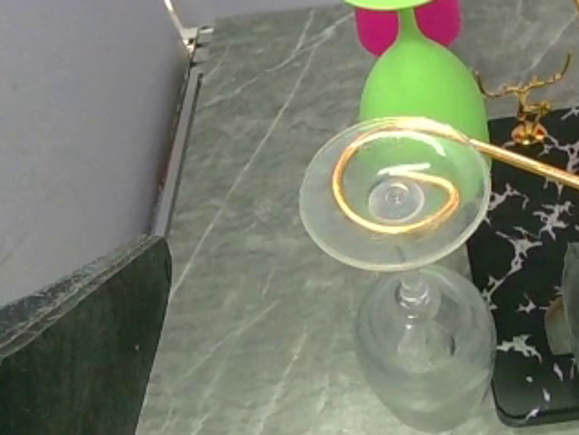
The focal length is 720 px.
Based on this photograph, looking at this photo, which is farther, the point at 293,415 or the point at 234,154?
the point at 234,154

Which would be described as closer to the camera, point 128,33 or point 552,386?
point 552,386

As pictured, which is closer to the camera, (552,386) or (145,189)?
(552,386)

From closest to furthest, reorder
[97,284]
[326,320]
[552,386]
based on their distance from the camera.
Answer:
[97,284] → [552,386] → [326,320]

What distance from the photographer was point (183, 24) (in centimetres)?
82.0

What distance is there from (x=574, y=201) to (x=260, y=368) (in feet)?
0.913

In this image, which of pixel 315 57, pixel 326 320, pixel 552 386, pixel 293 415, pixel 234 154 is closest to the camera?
pixel 552 386

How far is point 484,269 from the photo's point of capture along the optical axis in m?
0.539

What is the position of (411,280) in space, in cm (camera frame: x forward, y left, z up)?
(31.1, -5.4, -2.7)

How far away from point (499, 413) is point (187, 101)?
447 mm

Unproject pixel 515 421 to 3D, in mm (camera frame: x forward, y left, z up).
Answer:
(477, -153, -137)

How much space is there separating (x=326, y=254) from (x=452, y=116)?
0.766 feet

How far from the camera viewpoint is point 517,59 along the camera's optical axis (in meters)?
0.672

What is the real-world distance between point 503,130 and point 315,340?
24.1 centimetres

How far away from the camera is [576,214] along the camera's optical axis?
54.3 cm

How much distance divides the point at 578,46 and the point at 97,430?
2.154ft

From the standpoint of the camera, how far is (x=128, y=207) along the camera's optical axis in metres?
0.667

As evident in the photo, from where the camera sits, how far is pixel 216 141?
0.705 meters

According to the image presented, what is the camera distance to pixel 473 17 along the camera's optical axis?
716mm

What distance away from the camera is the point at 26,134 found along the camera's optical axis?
0.523 metres

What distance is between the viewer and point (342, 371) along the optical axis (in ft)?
1.784

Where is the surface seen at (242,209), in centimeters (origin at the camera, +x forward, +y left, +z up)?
(65.1, 4.1, 0.8)

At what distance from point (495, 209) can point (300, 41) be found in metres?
0.306
